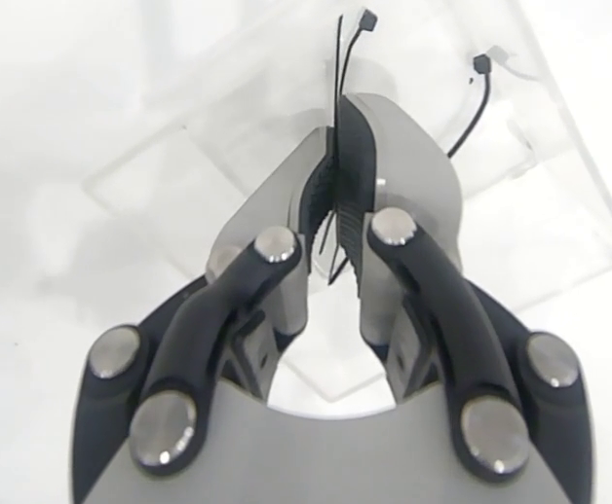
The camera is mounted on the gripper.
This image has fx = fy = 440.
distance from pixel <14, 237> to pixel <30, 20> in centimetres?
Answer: My estimate is 7.5 cm.
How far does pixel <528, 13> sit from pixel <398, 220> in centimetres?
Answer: roughly 7.5 cm
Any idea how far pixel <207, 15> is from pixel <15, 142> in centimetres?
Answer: 7.1 cm or so.
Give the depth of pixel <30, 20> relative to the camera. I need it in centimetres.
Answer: It's roughly 10.6 cm from the lens.
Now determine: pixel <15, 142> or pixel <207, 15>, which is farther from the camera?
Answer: Pixel <15, 142> is farther.
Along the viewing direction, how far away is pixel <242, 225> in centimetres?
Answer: 9.4 cm.
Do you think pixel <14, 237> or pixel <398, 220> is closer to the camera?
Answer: Pixel <398, 220> is nearer.
